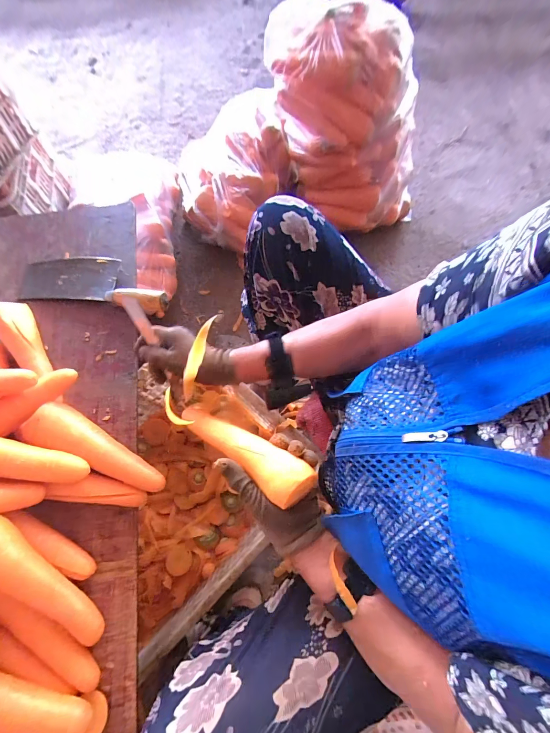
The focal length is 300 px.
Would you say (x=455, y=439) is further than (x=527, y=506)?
Yes

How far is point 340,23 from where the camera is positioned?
0.625 meters

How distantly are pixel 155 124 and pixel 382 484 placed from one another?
1415 mm

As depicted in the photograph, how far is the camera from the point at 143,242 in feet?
2.615

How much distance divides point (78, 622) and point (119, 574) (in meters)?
0.060

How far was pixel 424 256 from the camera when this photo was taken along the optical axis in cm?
95.1

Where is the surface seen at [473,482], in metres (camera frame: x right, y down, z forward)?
(0.145, 0.088, 0.221)

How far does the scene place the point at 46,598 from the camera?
1.004 ft

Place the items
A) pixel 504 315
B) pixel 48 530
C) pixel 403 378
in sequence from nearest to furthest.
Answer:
1. pixel 504 315
2. pixel 403 378
3. pixel 48 530

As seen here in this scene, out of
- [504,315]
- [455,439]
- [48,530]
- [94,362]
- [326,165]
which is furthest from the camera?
[326,165]

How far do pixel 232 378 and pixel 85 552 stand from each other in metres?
0.301

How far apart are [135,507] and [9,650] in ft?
0.605

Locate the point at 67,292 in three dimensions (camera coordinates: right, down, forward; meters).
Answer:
(-0.353, -0.117, 0.507)

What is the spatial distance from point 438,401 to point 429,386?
0.054 ft

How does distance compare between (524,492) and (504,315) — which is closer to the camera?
(524,492)

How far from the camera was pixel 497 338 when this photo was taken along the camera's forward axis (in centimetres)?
22.4

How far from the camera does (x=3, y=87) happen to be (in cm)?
64.5

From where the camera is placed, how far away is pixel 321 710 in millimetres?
251

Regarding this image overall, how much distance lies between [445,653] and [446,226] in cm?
108.3

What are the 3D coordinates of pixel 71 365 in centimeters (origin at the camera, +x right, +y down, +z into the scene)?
(-32.7, 0.4, 46.8)

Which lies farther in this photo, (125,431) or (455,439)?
(125,431)

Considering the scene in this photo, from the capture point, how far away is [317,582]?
0.301m

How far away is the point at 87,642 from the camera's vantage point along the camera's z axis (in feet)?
1.032
